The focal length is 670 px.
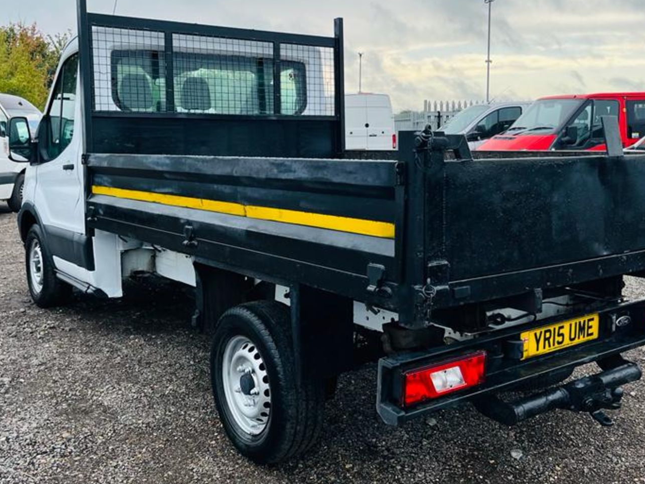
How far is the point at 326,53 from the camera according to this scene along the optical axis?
5.53 metres

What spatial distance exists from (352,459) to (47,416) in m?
1.81

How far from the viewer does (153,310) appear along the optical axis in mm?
5979

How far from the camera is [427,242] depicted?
2.26 metres

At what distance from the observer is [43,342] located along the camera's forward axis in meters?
5.26

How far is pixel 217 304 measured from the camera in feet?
12.3

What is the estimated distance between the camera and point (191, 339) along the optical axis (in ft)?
16.9

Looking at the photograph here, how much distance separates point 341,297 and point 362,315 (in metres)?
0.16

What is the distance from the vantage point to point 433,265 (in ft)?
7.46

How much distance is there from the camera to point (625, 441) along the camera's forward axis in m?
3.46

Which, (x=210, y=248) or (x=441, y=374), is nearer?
(x=441, y=374)

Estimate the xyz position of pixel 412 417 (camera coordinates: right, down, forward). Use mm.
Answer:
(331, 636, 2474)

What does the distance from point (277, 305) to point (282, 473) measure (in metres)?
0.79

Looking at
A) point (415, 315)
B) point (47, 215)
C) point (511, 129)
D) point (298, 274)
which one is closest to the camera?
point (415, 315)

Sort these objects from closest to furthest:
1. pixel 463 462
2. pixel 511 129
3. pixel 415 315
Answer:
pixel 415 315
pixel 463 462
pixel 511 129

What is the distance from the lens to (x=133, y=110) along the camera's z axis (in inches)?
188

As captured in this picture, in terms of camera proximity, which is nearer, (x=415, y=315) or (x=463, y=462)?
(x=415, y=315)

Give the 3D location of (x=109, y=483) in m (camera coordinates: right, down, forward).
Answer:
(-0.98, 1.11, 3.22)

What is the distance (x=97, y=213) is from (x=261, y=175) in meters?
2.08

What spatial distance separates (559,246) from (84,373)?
3.31 meters

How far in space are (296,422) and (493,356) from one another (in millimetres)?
904

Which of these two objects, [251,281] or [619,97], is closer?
[251,281]

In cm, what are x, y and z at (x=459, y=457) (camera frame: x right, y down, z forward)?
(68, 106, 335)
